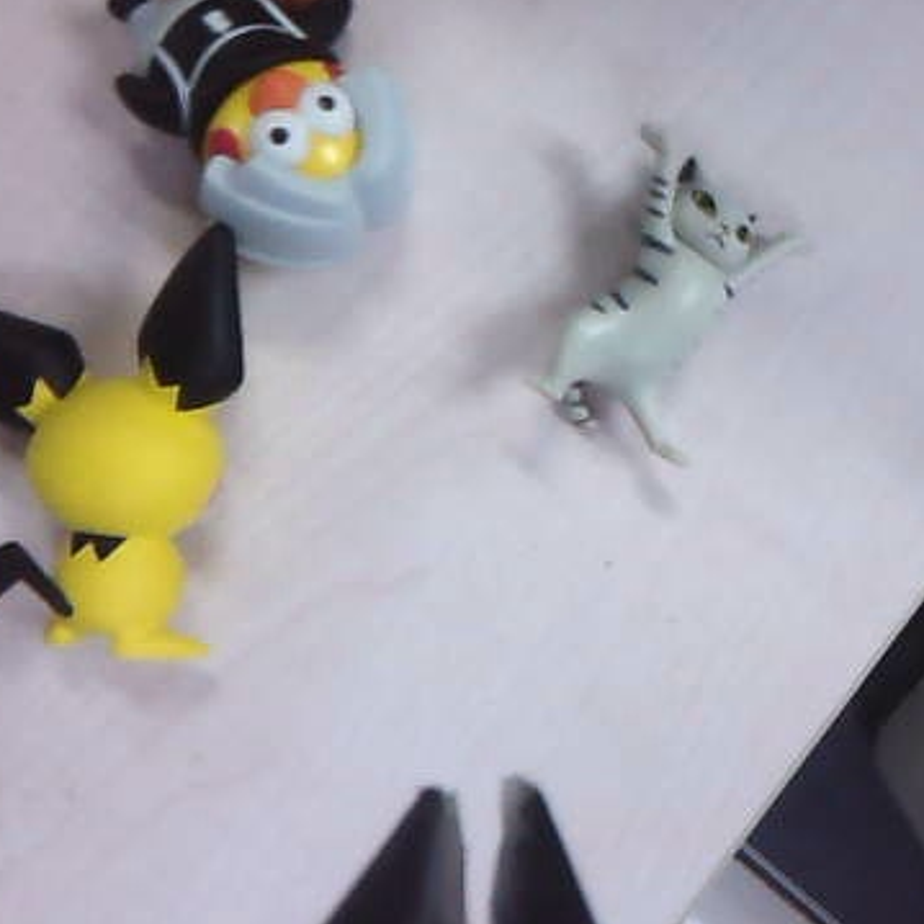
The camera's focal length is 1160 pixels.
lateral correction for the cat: right
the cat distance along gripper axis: 13.1 cm
